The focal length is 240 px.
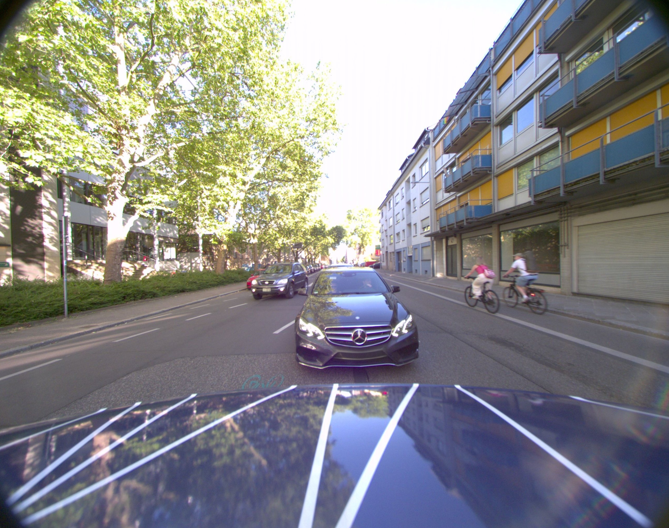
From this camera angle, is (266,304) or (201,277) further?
(201,277)

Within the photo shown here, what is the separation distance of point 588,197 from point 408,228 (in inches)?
878

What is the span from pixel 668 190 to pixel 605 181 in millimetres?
1398

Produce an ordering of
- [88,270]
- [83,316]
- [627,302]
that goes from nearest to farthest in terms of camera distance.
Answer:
[627,302], [83,316], [88,270]

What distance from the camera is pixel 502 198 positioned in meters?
12.5

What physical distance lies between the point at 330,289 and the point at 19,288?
1017cm

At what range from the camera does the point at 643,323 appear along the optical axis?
5530 millimetres

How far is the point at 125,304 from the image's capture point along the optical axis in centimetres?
979

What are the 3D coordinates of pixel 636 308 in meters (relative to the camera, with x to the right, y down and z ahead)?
(8.89, 1.32, 6.86)

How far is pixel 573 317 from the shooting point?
6.48 m

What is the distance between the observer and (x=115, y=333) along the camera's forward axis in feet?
22.1

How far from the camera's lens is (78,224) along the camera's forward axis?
66.0 ft

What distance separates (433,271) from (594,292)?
1351cm

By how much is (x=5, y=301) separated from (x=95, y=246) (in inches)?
768

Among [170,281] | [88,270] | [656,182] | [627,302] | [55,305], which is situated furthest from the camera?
[88,270]

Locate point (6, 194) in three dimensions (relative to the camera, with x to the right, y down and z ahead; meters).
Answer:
(-16.57, -3.51, 12.17)

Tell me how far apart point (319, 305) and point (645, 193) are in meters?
9.73

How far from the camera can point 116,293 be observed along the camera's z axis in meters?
9.53

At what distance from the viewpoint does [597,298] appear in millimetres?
7917

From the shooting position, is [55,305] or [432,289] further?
[432,289]

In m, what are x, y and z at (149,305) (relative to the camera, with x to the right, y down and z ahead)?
(-8.27, 1.85, 10.66)

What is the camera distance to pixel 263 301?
1134 cm

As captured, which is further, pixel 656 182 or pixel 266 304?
pixel 266 304
